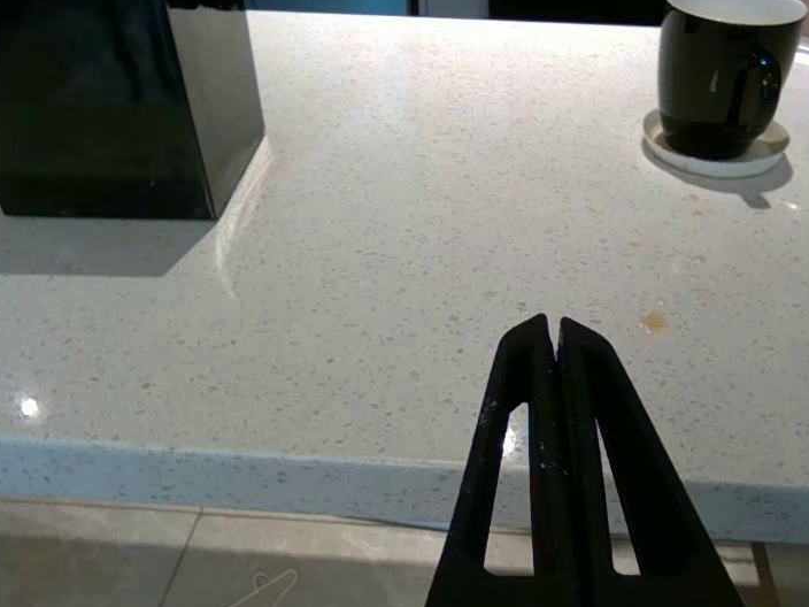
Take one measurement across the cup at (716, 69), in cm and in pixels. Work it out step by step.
Actual size ≈ 8.6 cm
Edge pixels: (658, 60), (785, 81)
Size in pixels = √((785 − 658)² + (81 − 60)²) = 129 px
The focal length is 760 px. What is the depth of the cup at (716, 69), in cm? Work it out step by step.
Depth = focal length × actual size ÷ size in pixels = 760 × 8.6 ÷ 129 = 50.7 cm
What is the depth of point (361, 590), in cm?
123.8
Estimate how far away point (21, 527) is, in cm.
131.4
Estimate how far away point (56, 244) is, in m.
0.44
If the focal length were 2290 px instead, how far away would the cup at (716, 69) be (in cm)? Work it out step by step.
Depth = focal length × actual size ÷ size in pixels = 2290 × 8.6 ÷ 129 = 152.7 cm
